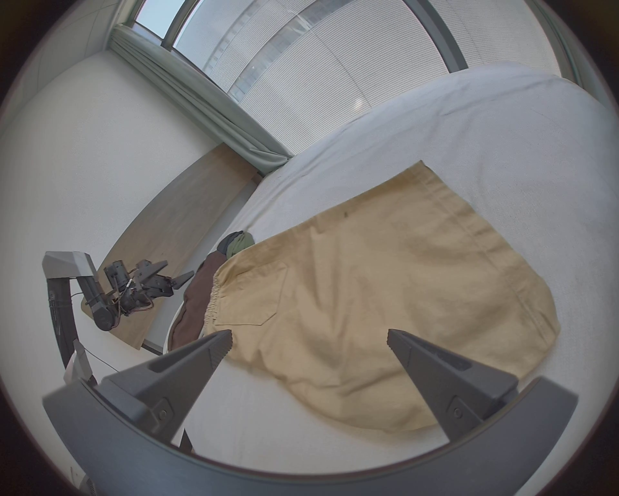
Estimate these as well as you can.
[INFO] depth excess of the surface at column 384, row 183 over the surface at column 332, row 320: 46 mm.
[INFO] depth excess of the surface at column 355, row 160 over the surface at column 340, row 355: 253 mm.
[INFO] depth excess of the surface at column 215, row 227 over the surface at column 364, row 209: 785 mm.
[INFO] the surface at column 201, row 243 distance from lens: 925 mm.
